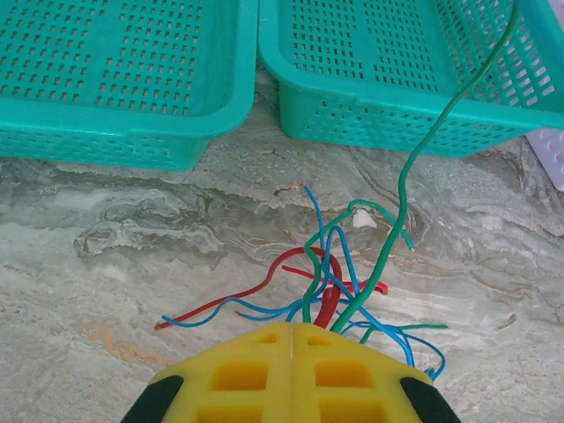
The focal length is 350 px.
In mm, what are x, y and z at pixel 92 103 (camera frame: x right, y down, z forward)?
(-165, -92, 290)

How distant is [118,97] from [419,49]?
0.339m

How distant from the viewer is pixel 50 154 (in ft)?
0.805

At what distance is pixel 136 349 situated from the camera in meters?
0.226

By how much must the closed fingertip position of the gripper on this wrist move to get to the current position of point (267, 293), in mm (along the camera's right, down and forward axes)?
(-15, 26, 166)

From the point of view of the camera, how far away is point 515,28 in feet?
1.064

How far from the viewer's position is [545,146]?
14.28 inches

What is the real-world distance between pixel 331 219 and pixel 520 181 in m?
0.220

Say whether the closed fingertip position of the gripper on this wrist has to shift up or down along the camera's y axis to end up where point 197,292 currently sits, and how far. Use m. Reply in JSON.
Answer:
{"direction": "down", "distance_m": 0.023}

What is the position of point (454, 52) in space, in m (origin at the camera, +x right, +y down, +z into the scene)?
(0.194, -0.184, 0.395)

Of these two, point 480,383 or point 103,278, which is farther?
point 480,383

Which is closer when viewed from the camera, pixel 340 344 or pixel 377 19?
pixel 340 344

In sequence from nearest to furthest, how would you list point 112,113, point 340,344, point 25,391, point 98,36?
1. point 340,344
2. point 112,113
3. point 25,391
4. point 98,36

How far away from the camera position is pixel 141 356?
0.738ft

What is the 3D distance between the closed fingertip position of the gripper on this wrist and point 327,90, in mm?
163

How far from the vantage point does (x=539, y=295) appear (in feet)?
1.005

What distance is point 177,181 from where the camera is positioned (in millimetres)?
281

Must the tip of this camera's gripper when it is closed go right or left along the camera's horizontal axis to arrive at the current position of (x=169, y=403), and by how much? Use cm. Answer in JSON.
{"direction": "left", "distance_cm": 2.1}

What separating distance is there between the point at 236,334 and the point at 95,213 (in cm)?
13.8

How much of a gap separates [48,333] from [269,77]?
0.929 feet

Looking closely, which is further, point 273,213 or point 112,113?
point 273,213

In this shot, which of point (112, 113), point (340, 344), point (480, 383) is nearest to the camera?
point (340, 344)

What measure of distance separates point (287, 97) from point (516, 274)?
0.258 metres

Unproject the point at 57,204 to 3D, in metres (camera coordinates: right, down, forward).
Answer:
(-0.169, -0.005, 0.254)

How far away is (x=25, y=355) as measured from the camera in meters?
0.212

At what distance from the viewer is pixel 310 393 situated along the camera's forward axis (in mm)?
59

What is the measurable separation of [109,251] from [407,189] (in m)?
0.258
